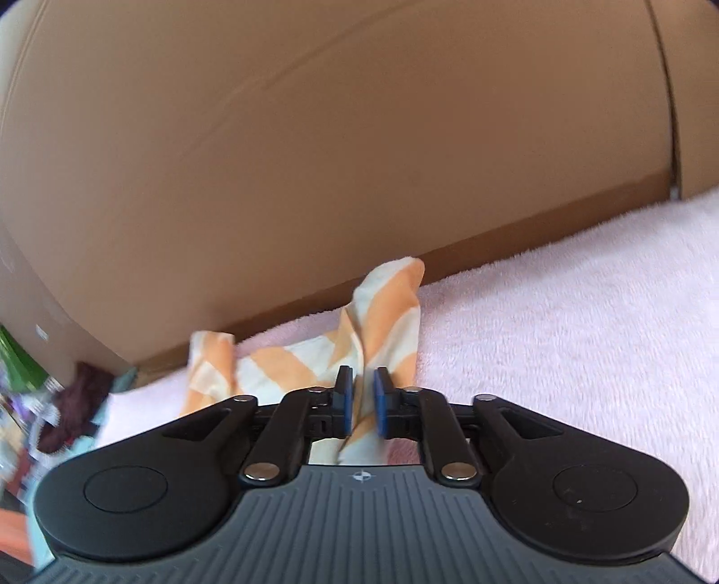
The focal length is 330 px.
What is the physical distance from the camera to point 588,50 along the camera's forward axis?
0.108 metres

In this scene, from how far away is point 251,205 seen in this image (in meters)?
0.217

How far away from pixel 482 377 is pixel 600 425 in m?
0.057

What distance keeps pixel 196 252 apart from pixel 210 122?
120 mm

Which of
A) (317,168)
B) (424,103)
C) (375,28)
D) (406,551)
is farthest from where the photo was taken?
(317,168)

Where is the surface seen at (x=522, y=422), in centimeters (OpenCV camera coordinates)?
(4.1, 3.3, 7.5)

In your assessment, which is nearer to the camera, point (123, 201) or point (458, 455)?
point (458, 455)

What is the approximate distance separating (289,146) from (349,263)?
0.322 ft

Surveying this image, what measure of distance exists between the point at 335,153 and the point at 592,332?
163 mm

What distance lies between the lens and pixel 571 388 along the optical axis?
106mm

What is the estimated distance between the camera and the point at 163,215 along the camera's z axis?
0.230m

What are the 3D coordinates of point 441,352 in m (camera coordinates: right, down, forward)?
(0.038, 0.028, 0.158)

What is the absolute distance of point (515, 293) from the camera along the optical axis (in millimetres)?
158

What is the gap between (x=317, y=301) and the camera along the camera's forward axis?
282mm

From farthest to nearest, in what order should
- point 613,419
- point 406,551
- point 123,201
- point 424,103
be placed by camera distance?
point 123,201
point 424,103
point 613,419
point 406,551

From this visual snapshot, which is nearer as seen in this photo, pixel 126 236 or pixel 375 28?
pixel 375 28

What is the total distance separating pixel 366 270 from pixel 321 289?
45mm

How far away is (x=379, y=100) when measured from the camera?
0.508ft

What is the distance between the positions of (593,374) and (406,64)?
165mm

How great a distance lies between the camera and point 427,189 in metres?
0.193

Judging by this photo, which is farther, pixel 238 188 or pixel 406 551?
pixel 238 188

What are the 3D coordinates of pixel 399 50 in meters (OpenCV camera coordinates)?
(0.017, -0.121, 0.133)

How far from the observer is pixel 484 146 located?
0.165m
